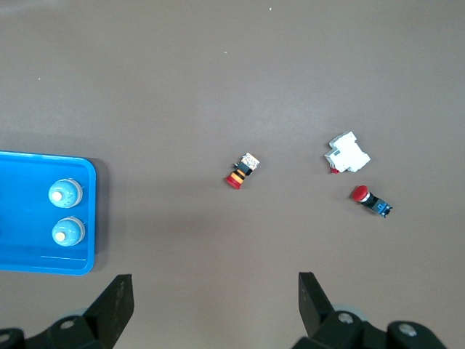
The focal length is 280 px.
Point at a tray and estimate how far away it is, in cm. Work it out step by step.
Pixel: (30, 216)
Endpoints: (46, 272), (48, 155)
Size in pixels = √((48 - 46)² + (272 - 155)²) = 117 px
Physical size ≈ 26.1 cm
Distance = focal length · physical size / size in pixels = 280 · 26.1 / 117 = 62.5 cm
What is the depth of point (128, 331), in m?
0.67
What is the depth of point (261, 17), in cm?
58.2
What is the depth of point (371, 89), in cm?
59.7
